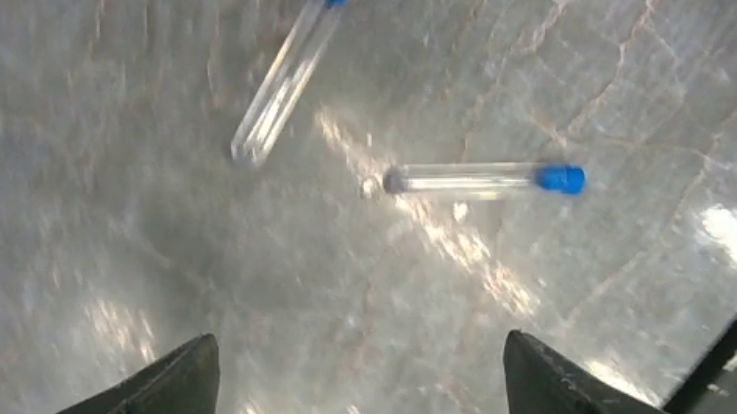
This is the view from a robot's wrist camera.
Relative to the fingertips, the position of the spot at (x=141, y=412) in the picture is lower.
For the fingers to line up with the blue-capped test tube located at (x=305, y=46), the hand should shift 2.2cm left.
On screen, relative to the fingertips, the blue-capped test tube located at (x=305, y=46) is higher.
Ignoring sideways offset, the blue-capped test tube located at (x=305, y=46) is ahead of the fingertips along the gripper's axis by 13.7cm.
